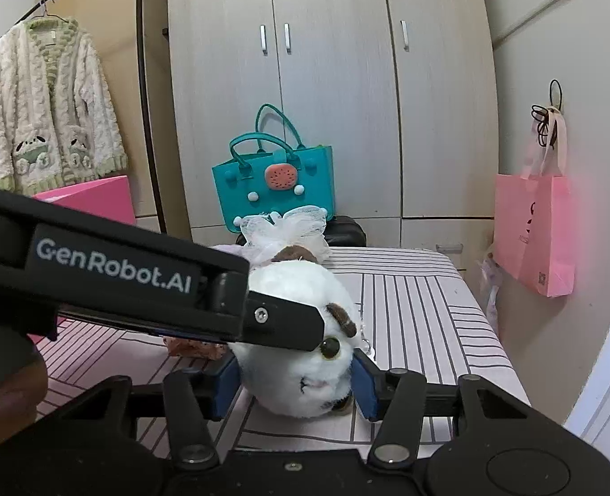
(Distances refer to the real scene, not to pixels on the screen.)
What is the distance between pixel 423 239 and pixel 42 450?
113.0cm

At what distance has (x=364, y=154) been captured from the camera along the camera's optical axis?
0.996 m

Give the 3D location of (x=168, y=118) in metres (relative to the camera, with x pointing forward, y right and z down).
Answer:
(1.201, -0.541, -0.538)

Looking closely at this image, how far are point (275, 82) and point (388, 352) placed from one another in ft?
3.092

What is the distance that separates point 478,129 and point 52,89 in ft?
4.585

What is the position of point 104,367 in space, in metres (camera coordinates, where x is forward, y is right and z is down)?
(0.193, -0.142, 0.081)

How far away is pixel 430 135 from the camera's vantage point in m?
0.959

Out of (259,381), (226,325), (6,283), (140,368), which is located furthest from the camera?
(140,368)

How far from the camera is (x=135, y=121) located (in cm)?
109.1

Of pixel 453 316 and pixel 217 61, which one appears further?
pixel 217 61

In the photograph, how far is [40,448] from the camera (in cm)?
4.1

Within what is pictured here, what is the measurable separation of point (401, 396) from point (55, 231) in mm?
89

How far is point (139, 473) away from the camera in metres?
0.042

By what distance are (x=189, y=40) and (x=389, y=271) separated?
3.348 ft

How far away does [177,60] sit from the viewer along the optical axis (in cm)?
91.8

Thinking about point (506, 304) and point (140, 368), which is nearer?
point (140, 368)

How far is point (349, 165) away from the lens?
101.1 centimetres

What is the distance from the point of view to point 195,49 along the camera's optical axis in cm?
90.6

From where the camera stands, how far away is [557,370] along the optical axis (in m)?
0.595

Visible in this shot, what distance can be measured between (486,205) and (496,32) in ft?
2.067

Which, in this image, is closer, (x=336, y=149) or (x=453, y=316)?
(x=453, y=316)

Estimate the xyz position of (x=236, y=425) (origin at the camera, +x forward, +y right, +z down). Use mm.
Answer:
(151, -35, 90)

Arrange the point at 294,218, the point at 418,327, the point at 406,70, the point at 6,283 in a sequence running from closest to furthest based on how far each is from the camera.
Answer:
the point at 6,283
the point at 418,327
the point at 294,218
the point at 406,70
